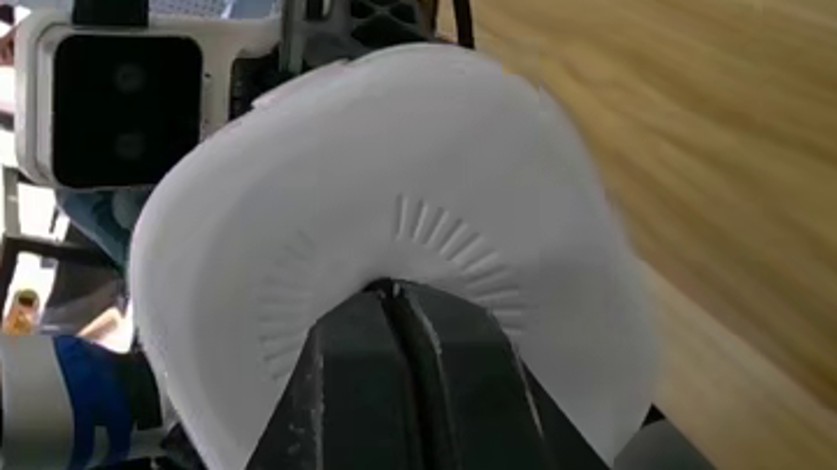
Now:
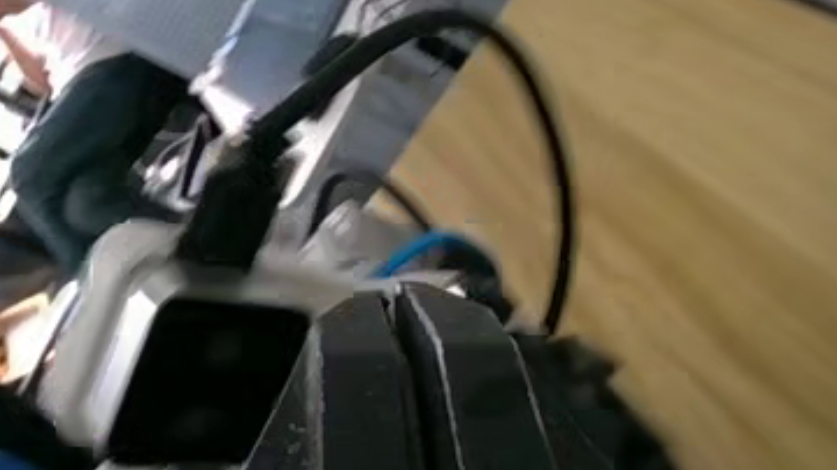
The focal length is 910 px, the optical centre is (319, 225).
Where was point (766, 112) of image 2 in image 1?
out of view
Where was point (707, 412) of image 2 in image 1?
[698, 172]
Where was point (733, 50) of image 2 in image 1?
out of view
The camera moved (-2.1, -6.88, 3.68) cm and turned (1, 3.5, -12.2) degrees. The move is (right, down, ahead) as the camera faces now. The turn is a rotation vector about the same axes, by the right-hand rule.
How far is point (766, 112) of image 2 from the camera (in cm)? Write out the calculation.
Same point in image 1: out of view, so can't triangulate
Depth ~ 47.1 cm
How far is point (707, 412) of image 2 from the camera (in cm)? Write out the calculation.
Same point in image 1: (698, 172)
Lens distortion: small
Corrected for the turn = (698, 172) rotated by (-1, -3.5, 12.2) degrees = (636, 262)
Shift in y = 262 - 412 = -150 px
Pixels from centre = 262 - 225 = 37 px
Depth = (focal length * move down - pixels from centre * move ahead) / shift = (910 * (-6.88) - 37 * 3.68) / (-150) = (-6260.8 - 136.16) / (-150) = -6396.96 / (-150) = 42.6 cm
